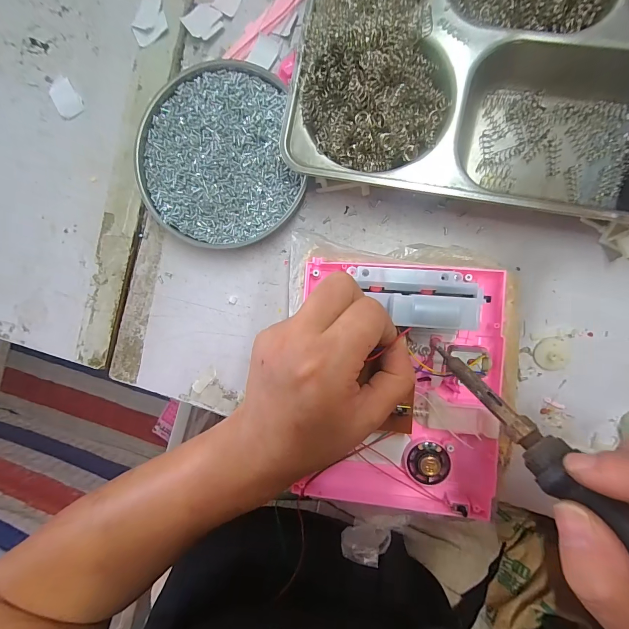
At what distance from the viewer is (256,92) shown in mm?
247

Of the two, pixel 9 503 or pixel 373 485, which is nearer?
pixel 373 485

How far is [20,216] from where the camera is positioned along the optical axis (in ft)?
0.955

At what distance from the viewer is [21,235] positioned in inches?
11.35

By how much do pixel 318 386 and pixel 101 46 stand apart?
1.103 ft

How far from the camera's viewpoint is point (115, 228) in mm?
281

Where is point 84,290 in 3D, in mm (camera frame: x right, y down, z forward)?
(-198, -20, 284)

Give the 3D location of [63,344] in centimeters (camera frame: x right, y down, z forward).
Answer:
(-22.2, 2.6, 29.3)

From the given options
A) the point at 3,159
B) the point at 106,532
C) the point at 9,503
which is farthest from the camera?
the point at 9,503

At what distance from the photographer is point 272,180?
0.840 ft

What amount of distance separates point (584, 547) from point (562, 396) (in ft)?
0.519

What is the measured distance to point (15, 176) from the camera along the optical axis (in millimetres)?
292

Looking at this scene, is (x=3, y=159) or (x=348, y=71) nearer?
(x=348, y=71)

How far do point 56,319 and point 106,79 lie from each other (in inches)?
8.16

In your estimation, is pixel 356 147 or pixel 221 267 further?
pixel 221 267

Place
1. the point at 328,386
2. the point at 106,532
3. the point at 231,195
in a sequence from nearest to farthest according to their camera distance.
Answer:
the point at 328,386 < the point at 106,532 < the point at 231,195

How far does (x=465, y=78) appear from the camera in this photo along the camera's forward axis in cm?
21.5

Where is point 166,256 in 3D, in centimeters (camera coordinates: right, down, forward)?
(-12.7, -5.0, 28.4)

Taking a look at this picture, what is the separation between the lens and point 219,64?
0.249 metres

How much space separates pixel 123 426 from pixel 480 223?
3.289ft

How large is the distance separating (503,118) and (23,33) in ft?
1.318

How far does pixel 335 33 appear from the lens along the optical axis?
0.711 feet
